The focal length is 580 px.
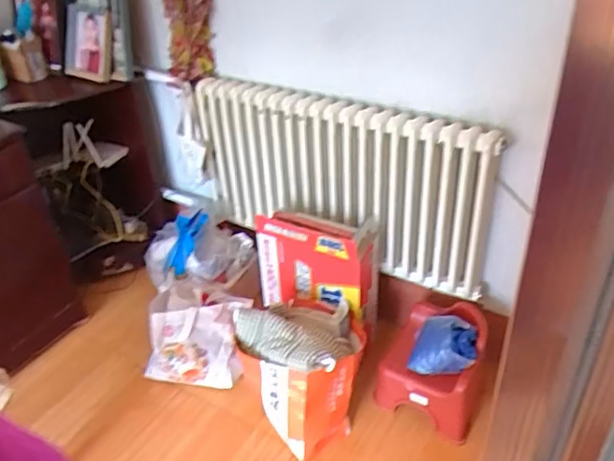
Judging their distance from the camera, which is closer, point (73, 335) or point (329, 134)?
point (329, 134)

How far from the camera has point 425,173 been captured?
1560mm

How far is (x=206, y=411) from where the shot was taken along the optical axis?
71.45 inches

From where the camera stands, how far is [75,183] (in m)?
2.054

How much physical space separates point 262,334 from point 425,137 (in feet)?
2.193

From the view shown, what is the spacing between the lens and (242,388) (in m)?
1.803

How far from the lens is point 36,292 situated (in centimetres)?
202.2

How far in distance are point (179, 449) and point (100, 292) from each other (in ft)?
2.264

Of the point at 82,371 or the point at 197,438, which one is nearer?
the point at 197,438

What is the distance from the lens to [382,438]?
1710 mm

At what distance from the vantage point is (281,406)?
5.109ft

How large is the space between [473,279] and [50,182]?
4.775 ft

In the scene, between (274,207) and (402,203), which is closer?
(402,203)

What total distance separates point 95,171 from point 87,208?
159 mm

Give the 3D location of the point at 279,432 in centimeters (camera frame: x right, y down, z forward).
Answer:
(-7.7, 56.1, 161.2)

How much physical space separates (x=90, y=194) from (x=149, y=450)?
90.7cm

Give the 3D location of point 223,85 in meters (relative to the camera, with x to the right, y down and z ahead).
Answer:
(-0.250, -0.432, 1.730)

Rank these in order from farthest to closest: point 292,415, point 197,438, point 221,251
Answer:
point 221,251
point 197,438
point 292,415

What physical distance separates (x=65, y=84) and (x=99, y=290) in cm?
74.0

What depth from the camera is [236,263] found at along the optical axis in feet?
6.640

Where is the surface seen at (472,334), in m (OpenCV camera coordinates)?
(0.446, 0.279, 1.565)

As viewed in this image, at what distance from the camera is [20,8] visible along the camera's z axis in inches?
75.48

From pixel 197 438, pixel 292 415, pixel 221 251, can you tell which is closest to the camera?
pixel 292 415
